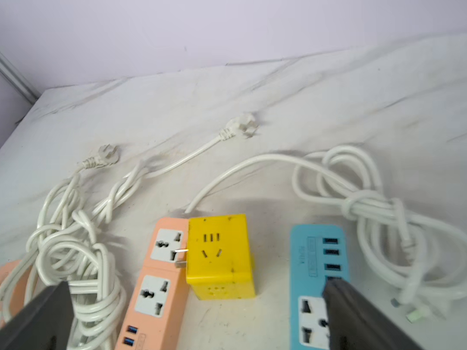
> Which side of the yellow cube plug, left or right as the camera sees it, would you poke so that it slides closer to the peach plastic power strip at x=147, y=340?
right
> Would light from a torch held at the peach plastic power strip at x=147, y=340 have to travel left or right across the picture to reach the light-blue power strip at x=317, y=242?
right
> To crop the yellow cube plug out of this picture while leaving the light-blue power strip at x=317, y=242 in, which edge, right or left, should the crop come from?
left
